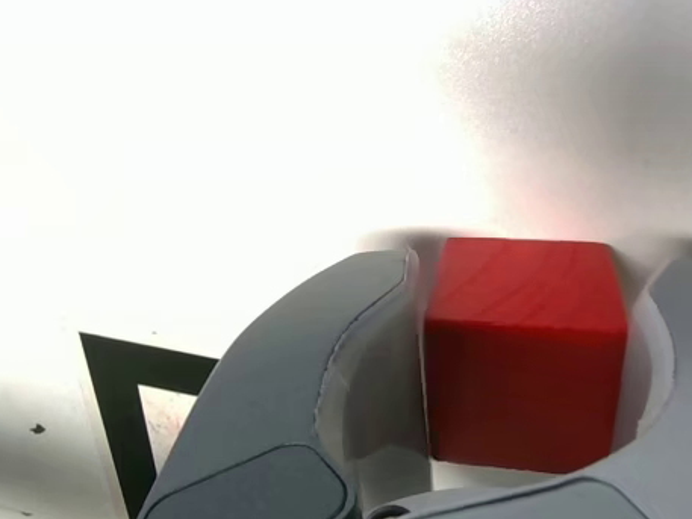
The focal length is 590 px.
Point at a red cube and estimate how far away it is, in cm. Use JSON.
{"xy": [523, 353], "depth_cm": 11.4}
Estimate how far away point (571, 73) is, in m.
0.127
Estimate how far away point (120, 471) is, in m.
0.231
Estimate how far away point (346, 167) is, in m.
0.148
